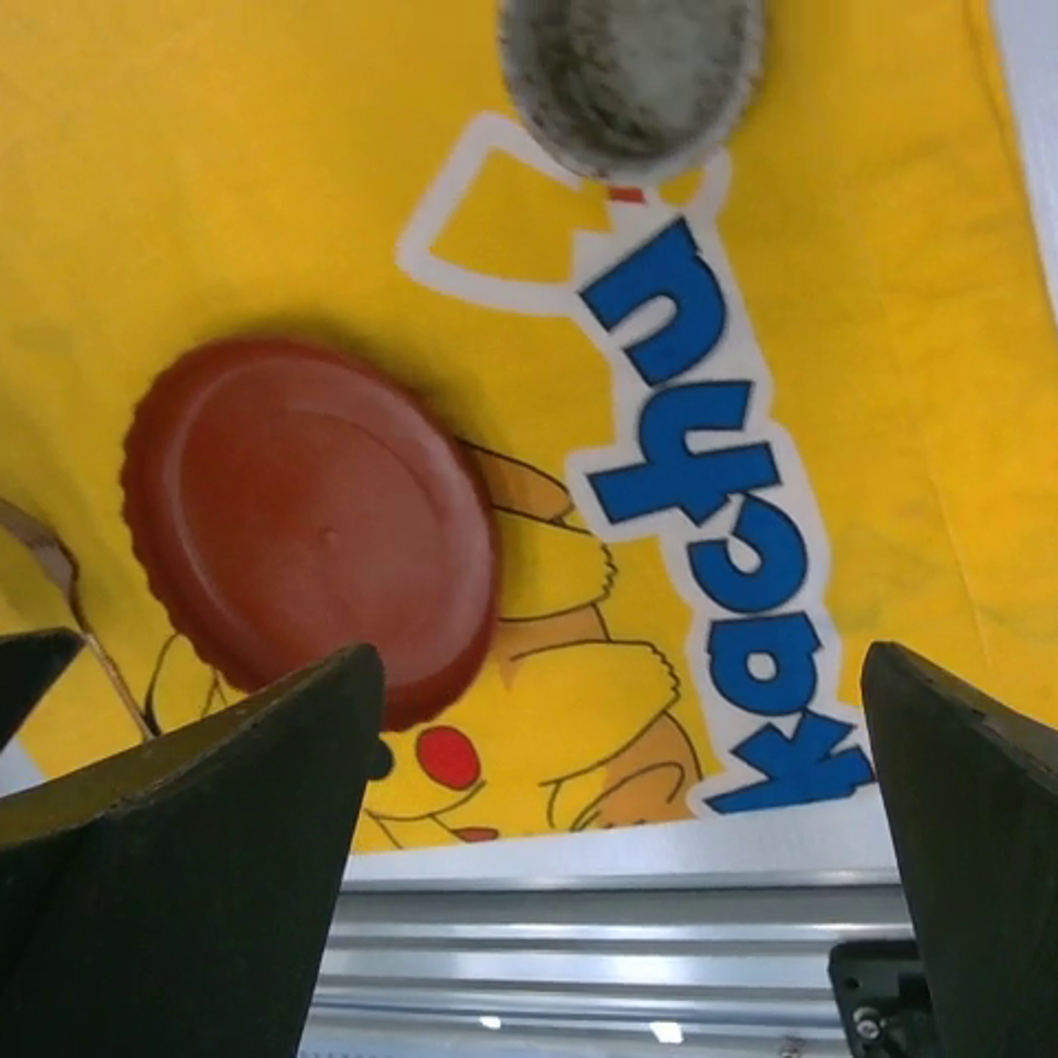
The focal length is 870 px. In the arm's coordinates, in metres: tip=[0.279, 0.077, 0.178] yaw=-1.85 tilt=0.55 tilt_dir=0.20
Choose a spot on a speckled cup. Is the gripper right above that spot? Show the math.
Speckled cup: pixel (629, 89)
Spot straight below the gripper: (756, 423)
Offset right in the picture ~ -0.045 m
Offset up in the picture ~ 0.103 m
Picture right, in the arm's axes = (cos(yaw), sin(yaw)) = (cos(-1.85), sin(-1.85)) = (-0.276, -0.961)
Picture up, in the arm's axes = (-sin(yaw), cos(yaw)) = (0.961, -0.276)
Move = offset right * picture right + offset up * picture up = -0.045 * (-0.276, -0.961) + 0.103 * (0.961, -0.276) = (0.111, 0.015) m
Target = tip + move = (0.279, 0.077) + (0.111, 0.015) = (0.390, 0.092) m
Length of the move = sqrt(0.111**2 + 0.015**2) = 0.112 m
Lined up (within 0.02 m)? 0.112 >= 0.02, so no
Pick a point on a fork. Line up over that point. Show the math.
Fork: pixel (40, 541)
Spot straight below the gripper: (756, 423)
Offset right in the picture ~ -0.339 m
Offset up in the picture ~ -0.086 m
Picture right, in the arm's axes = (cos(yaw), sin(yaw)) = (cos(-1.85), sin(-1.85)) = (-0.276, -0.961)
Picture up, in the arm's axes = (-sin(yaw), cos(yaw)) = (0.961, -0.276)
Move = offset right * picture right + offset up * picture up = -0.339 * (-0.276, -0.961) + (-0.086) * (0.961, -0.276) = (0.011, 0.350) m
Target = tip + move = (0.279, 0.077) + (0.011, 0.350) = (0.290, 0.427) m
Length of the move = sqrt(0.011**2 + 0.350**2) = 0.350 m
Lined up before the move (within 0.02 m)? 0.350 >= 0.02, so no
